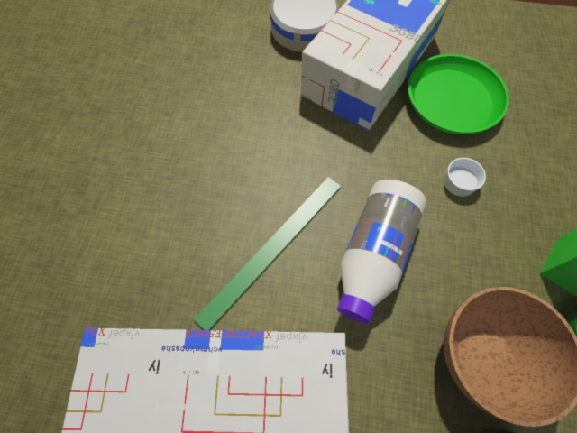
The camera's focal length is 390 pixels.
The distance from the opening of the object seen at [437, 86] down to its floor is 1.4 cm.
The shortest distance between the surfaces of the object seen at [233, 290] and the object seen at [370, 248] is 3.6 cm.
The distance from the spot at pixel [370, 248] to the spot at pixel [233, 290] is 13.5 cm.
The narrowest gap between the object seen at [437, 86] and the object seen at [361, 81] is 0.5 cm.
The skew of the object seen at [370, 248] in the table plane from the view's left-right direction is 66°.
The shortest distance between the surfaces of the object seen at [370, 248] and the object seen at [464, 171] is 4.7 cm.
